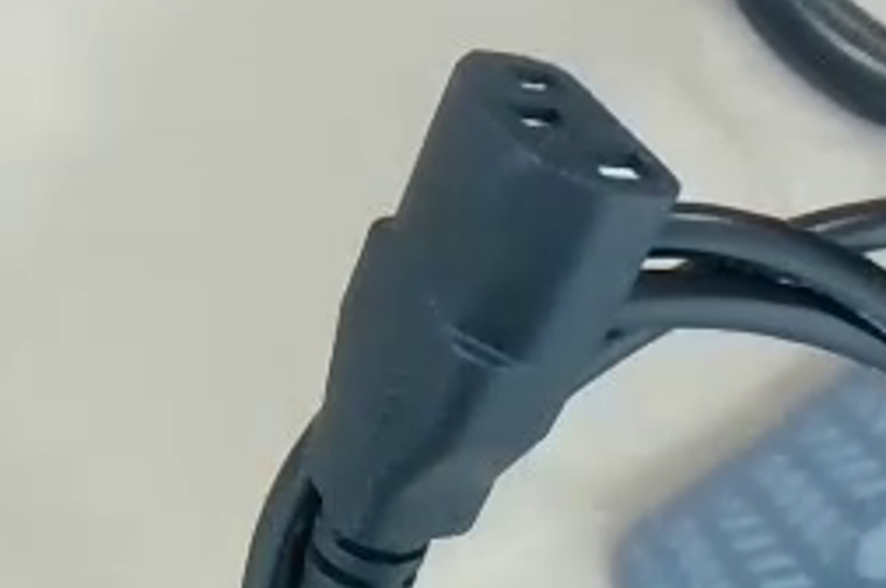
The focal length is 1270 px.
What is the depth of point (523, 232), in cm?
9.7
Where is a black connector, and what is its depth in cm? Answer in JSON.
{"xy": [488, 292], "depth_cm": 10.0}
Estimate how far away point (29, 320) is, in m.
0.325
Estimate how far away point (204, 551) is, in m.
0.357
